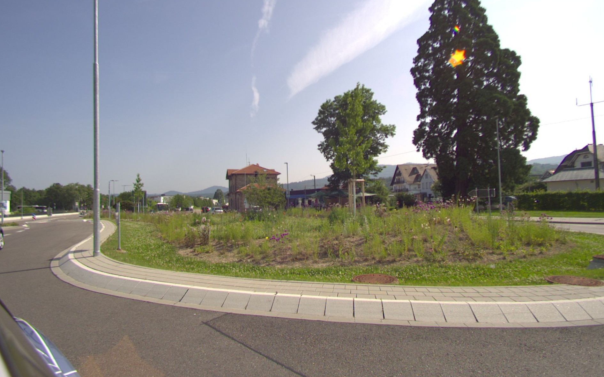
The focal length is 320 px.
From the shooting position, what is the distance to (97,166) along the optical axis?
24.5 ft

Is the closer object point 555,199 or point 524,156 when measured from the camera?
point 555,199

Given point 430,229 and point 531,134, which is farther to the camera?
point 531,134

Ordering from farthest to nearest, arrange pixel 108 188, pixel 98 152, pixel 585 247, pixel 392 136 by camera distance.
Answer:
1. pixel 392 136
2. pixel 108 188
3. pixel 585 247
4. pixel 98 152

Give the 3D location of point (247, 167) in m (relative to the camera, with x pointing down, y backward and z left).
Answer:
(-4.75, -74.00, 12.73)

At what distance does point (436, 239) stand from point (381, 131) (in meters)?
35.8

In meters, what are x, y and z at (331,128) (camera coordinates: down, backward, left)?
(-7.65, -41.50, -3.78)

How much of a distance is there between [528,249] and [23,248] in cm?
1487

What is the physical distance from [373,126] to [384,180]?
36.5m

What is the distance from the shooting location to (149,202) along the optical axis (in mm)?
70683

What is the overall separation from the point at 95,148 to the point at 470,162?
3747 centimetres

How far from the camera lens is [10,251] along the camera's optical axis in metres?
9.80

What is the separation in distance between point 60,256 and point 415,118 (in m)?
40.4

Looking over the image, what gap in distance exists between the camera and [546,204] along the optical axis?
102ft

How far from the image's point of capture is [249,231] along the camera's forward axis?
348 inches

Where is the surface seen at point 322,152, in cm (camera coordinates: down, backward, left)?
(-522, -4722, -305)

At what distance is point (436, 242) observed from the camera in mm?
7690

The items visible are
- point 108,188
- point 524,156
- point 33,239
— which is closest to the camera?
point 33,239

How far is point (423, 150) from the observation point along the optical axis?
1654 inches

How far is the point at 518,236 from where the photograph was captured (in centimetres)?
1006

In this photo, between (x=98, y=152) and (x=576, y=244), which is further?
(x=576, y=244)

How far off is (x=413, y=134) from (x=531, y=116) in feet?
40.4

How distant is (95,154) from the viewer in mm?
7465
